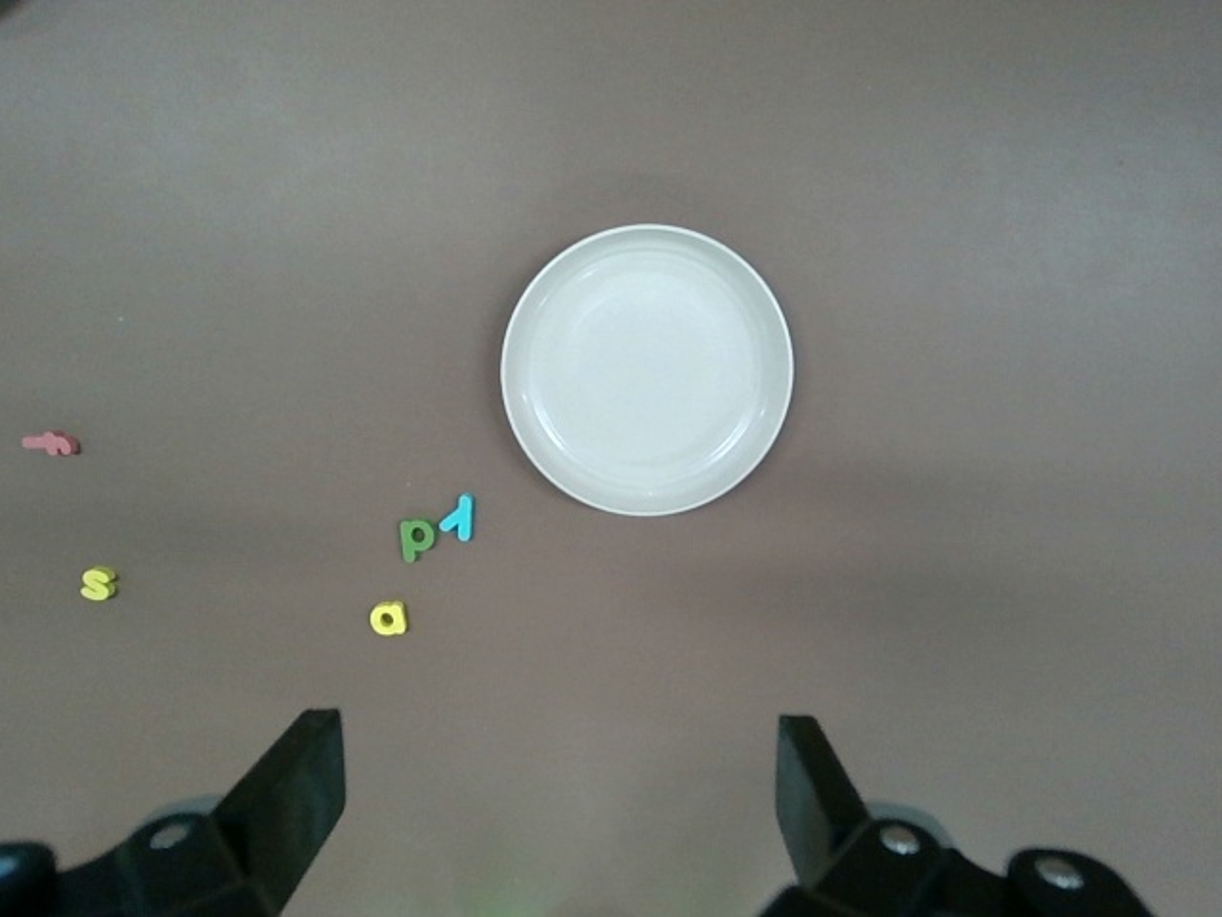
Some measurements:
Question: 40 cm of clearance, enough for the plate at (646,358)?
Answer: Yes

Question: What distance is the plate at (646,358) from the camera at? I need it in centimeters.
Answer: About 51.9 cm

